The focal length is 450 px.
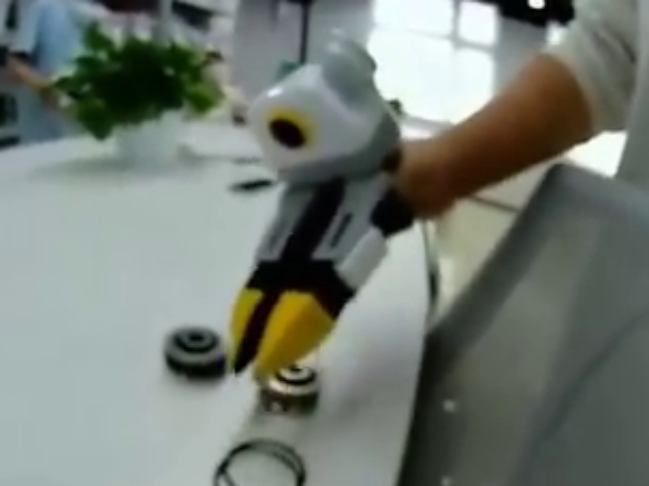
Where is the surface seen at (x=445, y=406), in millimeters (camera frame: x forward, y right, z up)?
(314, 95, -115)

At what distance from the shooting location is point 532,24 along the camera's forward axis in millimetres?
4418

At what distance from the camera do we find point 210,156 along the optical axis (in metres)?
1.13

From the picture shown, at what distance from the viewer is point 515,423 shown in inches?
9.04

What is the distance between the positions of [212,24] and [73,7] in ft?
10.11

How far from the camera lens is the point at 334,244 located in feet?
0.81

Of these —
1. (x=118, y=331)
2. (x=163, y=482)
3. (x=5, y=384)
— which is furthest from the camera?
(x=118, y=331)

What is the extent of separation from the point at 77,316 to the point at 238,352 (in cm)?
16.5

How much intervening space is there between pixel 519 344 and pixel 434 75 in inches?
199.07

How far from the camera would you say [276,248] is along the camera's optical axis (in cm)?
27.1

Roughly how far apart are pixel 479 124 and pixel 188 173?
2.268 feet

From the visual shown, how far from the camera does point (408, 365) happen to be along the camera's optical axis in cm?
33.9

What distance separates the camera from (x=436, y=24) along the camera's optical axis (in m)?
4.70

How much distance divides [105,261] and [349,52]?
1.068 ft

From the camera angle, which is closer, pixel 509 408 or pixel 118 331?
pixel 509 408

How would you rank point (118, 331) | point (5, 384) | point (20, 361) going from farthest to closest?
point (118, 331), point (20, 361), point (5, 384)

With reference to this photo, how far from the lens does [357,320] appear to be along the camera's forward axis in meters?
0.39

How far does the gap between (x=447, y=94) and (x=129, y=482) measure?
5186 millimetres

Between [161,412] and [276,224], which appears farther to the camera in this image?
[276,224]

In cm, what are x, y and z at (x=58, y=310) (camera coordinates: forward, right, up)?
(31.7, -21.2, -5.1)

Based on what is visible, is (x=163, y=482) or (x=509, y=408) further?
(x=509, y=408)

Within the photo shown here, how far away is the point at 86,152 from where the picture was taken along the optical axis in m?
1.09

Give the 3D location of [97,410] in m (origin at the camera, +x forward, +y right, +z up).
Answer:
(0.223, -0.128, -0.096)
